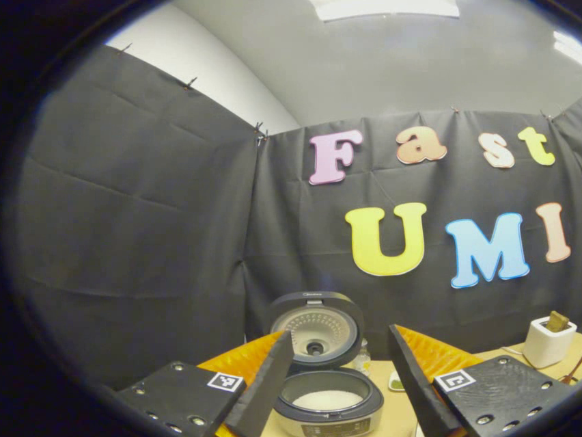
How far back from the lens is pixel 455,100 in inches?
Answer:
68.9 inches
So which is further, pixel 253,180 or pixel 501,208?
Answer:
Pixel 253,180
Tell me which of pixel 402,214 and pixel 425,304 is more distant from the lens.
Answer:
Pixel 402,214
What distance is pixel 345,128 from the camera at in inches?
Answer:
46.3 inches
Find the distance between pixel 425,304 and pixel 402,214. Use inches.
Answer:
17.5 inches
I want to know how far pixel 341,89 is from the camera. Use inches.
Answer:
90.4 inches
